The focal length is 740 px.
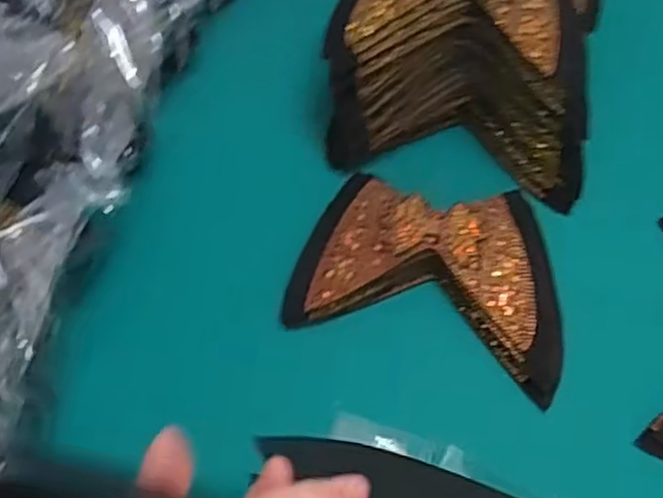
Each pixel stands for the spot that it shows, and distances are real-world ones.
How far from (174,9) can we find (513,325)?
404 mm

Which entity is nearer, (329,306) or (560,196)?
(329,306)

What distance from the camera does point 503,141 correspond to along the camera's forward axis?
26.22 inches

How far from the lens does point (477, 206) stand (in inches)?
24.56

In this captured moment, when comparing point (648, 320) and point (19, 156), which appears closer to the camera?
point (19, 156)

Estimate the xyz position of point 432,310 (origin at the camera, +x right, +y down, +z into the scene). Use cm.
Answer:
(9.5, 5.7, 69.7)

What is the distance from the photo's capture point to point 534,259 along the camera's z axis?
2.001 ft

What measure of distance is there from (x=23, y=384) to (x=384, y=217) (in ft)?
0.98

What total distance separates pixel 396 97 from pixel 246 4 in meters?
0.21

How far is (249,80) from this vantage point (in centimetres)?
72.0

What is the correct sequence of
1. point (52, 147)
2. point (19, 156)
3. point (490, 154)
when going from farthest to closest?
1. point (490, 154)
2. point (52, 147)
3. point (19, 156)

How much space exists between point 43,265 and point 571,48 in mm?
462

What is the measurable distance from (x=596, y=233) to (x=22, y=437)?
0.48 m

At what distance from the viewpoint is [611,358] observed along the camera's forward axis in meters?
0.65

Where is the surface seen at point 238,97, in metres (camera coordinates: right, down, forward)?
(-0.089, -0.146, 0.715)

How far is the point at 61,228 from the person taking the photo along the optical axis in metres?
0.54

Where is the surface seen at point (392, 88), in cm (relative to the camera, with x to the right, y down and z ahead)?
(5.3, -13.9, 64.1)

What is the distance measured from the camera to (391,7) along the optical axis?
0.64 m

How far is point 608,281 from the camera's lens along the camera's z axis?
2.143 ft

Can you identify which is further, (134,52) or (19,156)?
(134,52)

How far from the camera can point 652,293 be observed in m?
0.64

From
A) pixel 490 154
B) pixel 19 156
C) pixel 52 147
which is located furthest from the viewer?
pixel 490 154

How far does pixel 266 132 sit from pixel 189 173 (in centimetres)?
8.7
